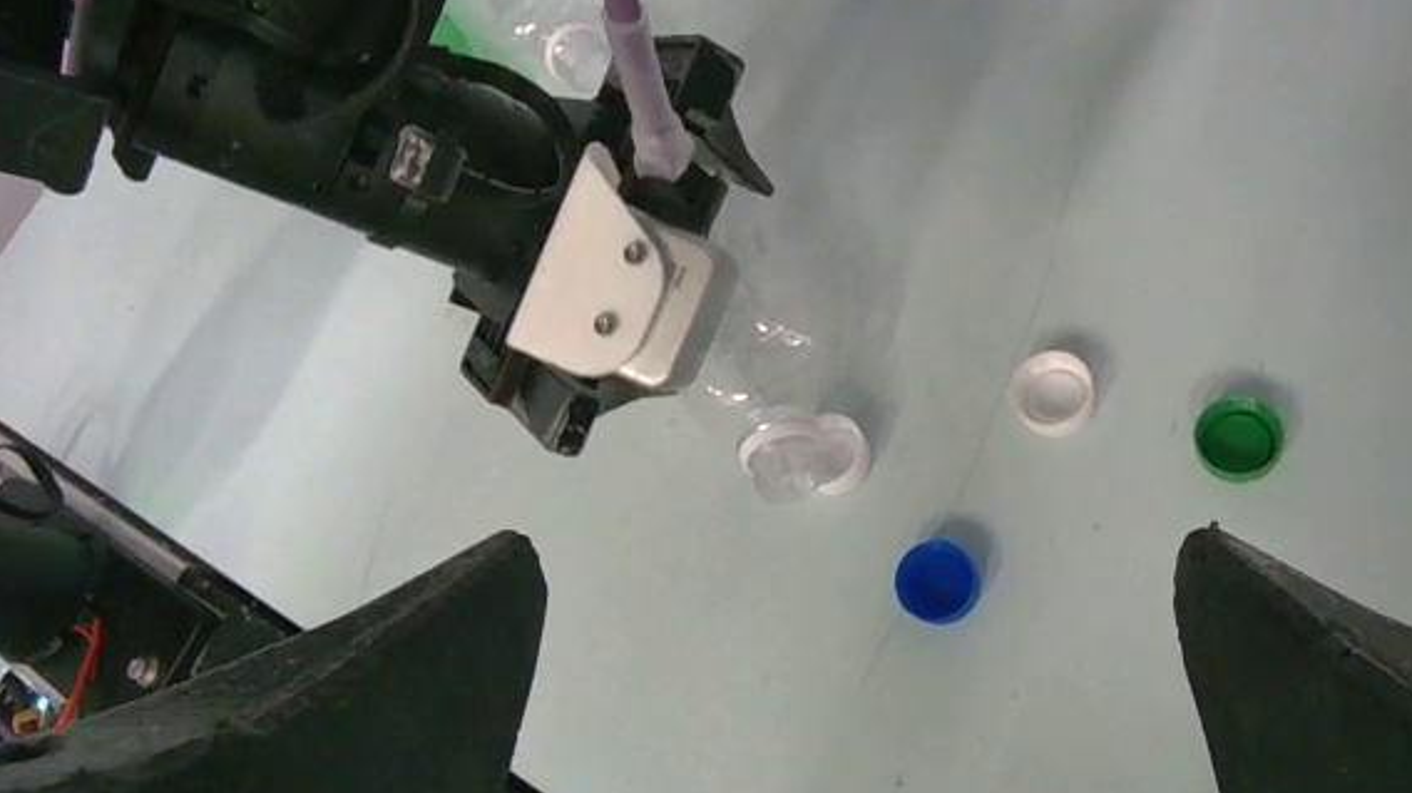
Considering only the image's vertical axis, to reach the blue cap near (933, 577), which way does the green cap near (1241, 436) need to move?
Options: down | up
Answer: down
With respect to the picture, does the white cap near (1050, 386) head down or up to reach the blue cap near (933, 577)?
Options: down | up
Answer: down
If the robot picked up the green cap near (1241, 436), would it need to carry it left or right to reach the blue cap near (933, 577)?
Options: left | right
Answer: left
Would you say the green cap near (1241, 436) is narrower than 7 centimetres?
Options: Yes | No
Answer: Yes
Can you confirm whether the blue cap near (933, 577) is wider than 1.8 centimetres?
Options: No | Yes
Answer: Yes
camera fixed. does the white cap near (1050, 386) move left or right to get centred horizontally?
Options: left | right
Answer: left
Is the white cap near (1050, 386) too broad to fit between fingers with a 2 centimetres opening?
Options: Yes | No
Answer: Yes
